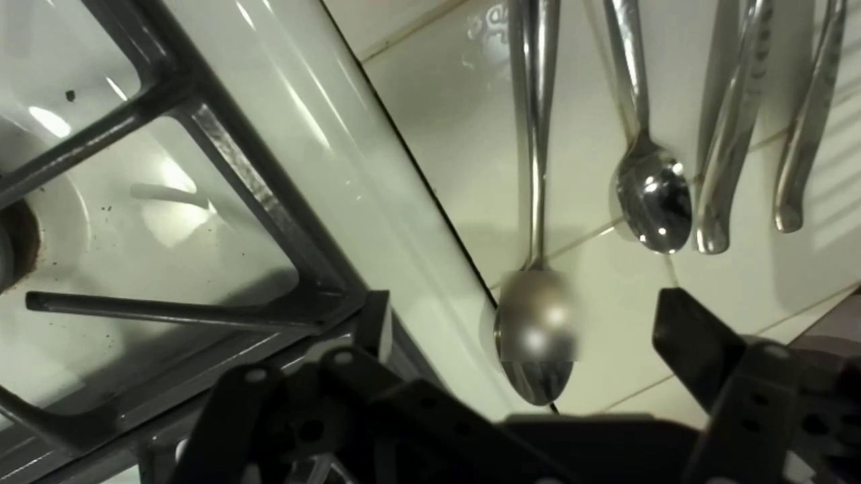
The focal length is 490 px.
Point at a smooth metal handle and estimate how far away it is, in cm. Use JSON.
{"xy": [740, 108], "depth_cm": 20.0}
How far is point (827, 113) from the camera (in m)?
0.21
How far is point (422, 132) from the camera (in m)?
0.19
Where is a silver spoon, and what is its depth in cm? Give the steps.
Location: (653, 192)
Endpoints: (609, 32), (669, 253)
Size in the image = sqrt((669 - 609)^2 + (253 - 32)^2) = 229 px
True size: about 9.1 cm
Depth = focal length * true size / size in the image = 490 * 9.1 / 229 = 19.5 cm
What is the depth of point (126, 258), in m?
0.23
